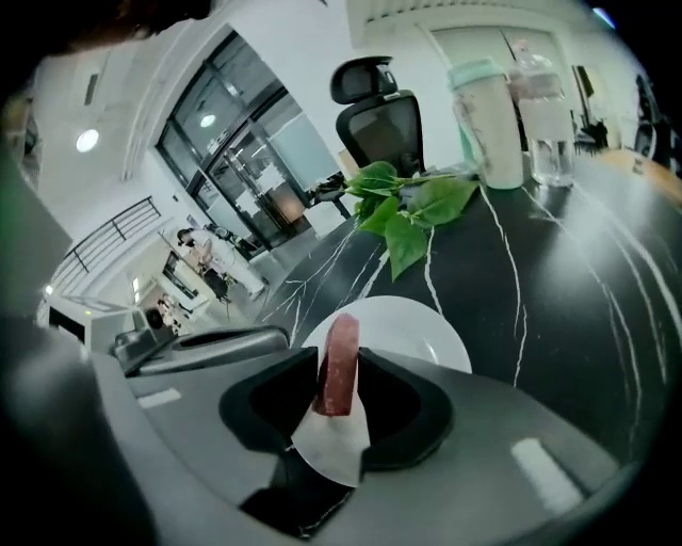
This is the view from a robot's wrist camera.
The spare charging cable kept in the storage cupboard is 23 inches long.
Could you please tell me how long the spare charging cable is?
The spare charging cable is 23 inches long.
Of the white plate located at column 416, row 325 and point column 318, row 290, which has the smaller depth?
the white plate located at column 416, row 325
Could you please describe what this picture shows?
A gripper holds a reddish, block-like object above a white plate on a dark marbled table, with green leaves, two bottle-like containers and an office space in the background.
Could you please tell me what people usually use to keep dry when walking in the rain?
People usually use an umbrella or a raincoat to keep dry in the rain.
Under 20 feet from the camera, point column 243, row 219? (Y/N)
Y
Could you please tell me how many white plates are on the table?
There is one white plate on the table.
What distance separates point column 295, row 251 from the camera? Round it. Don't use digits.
nine feet
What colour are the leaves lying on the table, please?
The leaves are green.
